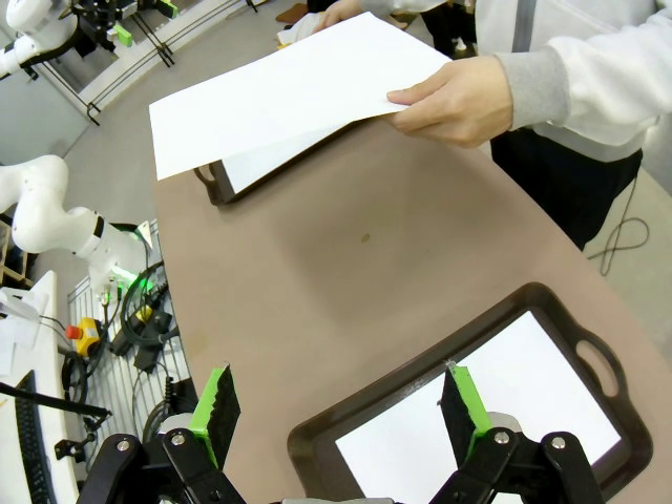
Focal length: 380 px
[request] The spot at pixel [125, 97] vs the spot at pixel [653, 296], which is nearer the lens?
[reply] spot at pixel [653, 296]
[request] The spot at pixel [637, 333] vs the spot at pixel [440, 111], which is nearer the lens?
[reply] spot at pixel [440, 111]
[request] The spot at pixel [91, 164] vs the spot at pixel [208, 350], which is nearer the lens?
[reply] spot at pixel [208, 350]
[request] Camera-to-spot at pixel [303, 154] range? Measure in m.
[reply] 0.674
[request] How far is the spot at pixel [208, 350] to the spot at pixel [303, 154]? Measure in m.
[reply] 0.383
[request] Tell me the distance between the spot at pixel [653, 296] and the spot at pixel [125, 97]. Measure in m.
[reply] 4.633
[request] Please compute the straight-line distance between the spot at pixel [91, 164] and the spot at pixel [440, 111]. Measure in m.
[reply] 3.659
